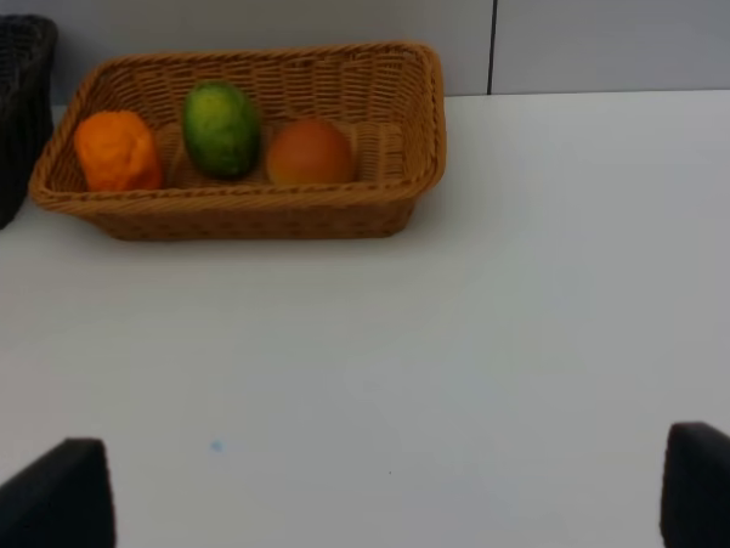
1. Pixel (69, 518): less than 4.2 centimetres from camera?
No.
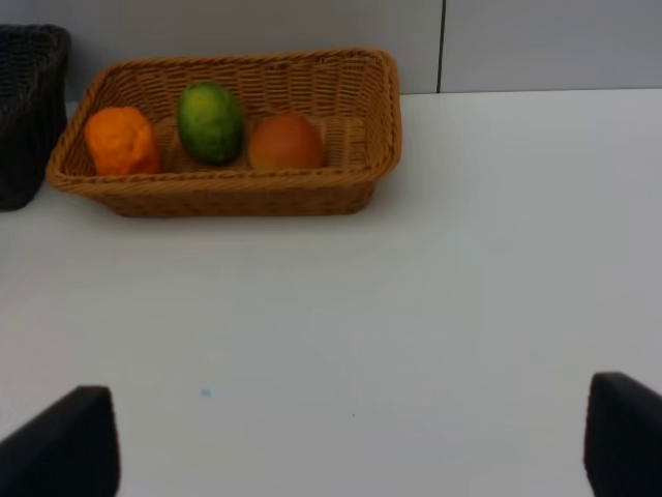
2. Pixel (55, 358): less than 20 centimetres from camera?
No.
